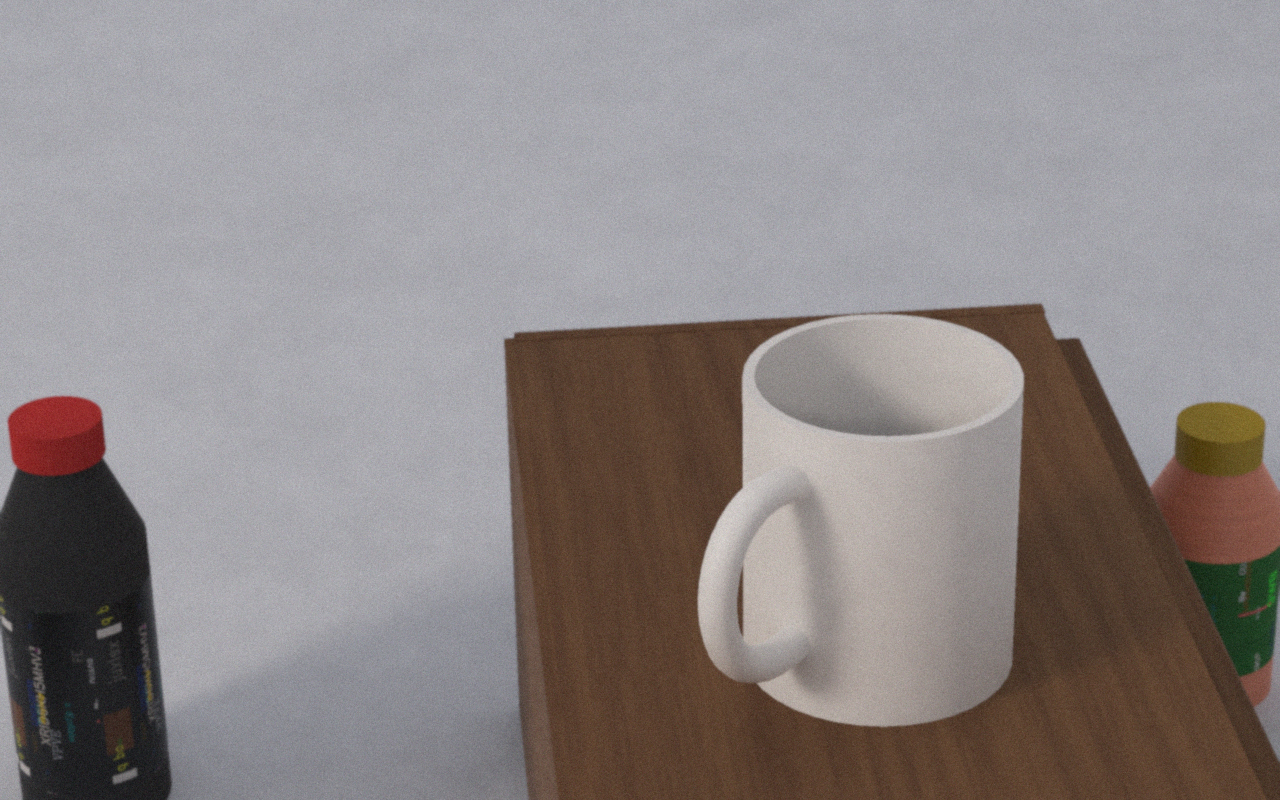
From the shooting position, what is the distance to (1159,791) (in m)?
0.841

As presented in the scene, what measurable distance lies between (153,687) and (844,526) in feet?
1.064

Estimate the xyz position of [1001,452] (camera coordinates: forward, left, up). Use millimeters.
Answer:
(849, -94, -14)

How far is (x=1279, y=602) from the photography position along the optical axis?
1.204m

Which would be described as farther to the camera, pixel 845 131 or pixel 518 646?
pixel 845 131

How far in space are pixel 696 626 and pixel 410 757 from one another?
0.234 metres

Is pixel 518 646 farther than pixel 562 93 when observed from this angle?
No

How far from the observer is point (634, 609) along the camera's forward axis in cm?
92.7

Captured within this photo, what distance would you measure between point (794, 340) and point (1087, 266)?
1.968 ft

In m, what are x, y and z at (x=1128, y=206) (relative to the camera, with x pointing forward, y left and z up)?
(1.522, -0.228, 0.090)

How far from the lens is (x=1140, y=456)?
1306mm

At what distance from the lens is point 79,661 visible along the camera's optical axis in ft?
3.461

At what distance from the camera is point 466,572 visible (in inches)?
48.57

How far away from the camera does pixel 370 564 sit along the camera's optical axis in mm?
1240

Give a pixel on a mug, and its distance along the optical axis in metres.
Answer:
(871, 522), 0.842 metres

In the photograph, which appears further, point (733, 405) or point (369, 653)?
point (369, 653)

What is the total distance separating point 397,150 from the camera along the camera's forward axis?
1.597 metres

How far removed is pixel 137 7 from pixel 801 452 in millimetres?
1016
